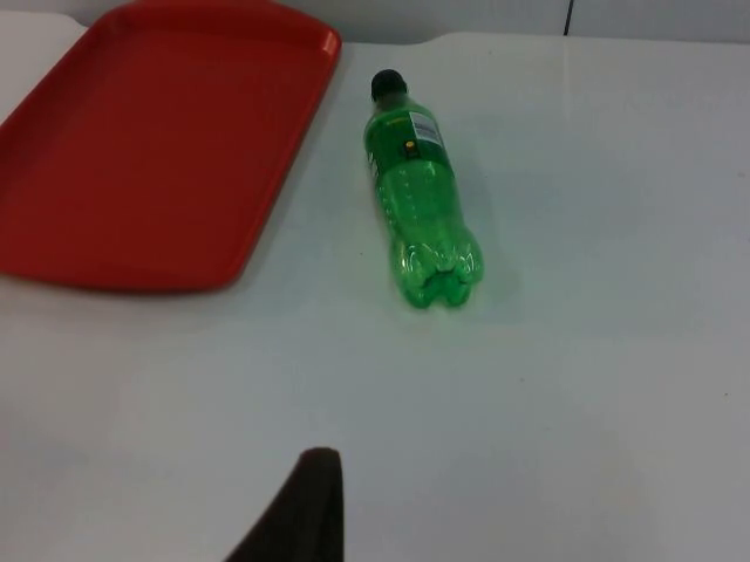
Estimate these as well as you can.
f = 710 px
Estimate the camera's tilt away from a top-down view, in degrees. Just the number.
41
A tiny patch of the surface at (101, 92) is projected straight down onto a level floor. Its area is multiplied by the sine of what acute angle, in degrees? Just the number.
90
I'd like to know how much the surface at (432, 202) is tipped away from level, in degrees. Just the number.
13
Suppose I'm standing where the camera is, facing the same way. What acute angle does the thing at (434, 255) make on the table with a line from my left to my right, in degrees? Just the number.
79
